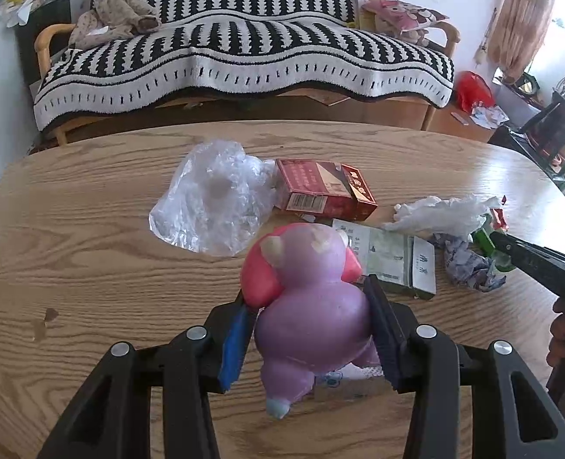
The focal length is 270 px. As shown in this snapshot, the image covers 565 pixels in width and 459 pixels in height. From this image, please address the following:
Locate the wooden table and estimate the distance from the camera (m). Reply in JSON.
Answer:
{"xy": [90, 259], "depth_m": 0.209}

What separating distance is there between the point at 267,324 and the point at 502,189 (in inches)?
17.26

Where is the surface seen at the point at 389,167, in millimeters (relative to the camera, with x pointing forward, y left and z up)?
(323, -138, 81)

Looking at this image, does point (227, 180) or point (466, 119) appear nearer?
point (227, 180)

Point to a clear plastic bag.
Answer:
[211, 203]

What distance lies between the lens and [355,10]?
97.3cm

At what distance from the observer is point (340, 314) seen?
0.303ft

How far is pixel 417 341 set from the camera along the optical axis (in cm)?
6.9

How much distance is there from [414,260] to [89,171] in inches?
15.51

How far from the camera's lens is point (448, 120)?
4.934 feet

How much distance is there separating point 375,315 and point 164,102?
0.853 meters

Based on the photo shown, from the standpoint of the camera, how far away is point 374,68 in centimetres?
76.2

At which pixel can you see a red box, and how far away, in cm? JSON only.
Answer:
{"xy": [325, 190], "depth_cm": 23.7}

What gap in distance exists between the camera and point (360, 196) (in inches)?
9.54

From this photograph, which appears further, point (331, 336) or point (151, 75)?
point (151, 75)

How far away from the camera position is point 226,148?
0.658 feet

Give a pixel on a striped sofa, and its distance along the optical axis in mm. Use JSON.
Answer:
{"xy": [242, 42], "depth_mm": 661}

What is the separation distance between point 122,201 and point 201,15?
3.621 feet

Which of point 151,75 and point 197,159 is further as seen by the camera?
point 151,75

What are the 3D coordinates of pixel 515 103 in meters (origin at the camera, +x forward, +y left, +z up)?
(1.541, -2.107, 1.137)

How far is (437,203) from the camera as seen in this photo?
8.48 inches
